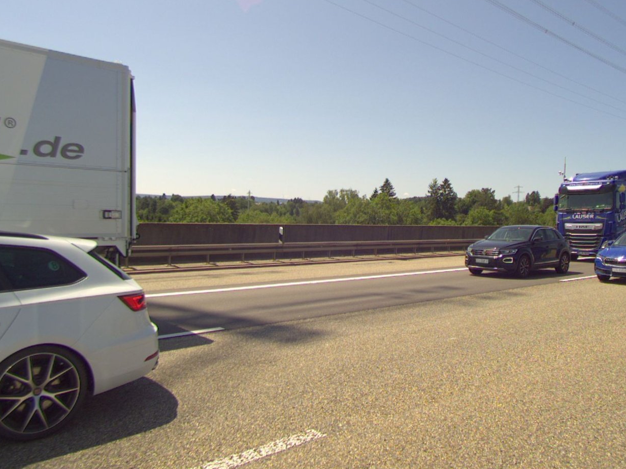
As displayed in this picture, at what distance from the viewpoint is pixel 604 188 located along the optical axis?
20.4 metres

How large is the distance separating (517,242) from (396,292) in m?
5.67

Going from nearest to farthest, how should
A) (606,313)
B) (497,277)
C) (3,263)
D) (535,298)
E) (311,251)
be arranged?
(3,263) < (606,313) < (535,298) < (497,277) < (311,251)

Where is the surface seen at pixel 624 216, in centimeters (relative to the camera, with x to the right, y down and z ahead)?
(1287, -70, 2032)

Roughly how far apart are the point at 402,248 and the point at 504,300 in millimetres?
14348

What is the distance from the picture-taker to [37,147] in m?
6.61

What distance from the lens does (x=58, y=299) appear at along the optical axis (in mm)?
3690

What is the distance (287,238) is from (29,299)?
54.0 ft

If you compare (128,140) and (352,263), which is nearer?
(128,140)

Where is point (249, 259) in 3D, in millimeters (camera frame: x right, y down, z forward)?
(-2305, 871, 18413)

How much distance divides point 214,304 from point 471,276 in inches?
325

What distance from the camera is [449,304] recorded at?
9430 millimetres

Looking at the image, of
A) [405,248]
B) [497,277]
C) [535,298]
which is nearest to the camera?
[535,298]

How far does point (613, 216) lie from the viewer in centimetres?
2012

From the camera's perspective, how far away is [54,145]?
6729 mm

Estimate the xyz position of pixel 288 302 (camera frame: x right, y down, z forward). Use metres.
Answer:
(-0.44, 1.22, 9.47)

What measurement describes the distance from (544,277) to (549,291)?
343cm

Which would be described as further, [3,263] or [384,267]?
[384,267]

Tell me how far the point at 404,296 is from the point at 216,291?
4.09 metres

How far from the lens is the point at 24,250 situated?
3710 millimetres

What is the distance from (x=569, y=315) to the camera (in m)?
8.40

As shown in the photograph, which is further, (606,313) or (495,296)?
(495,296)

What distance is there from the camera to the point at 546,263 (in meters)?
15.1
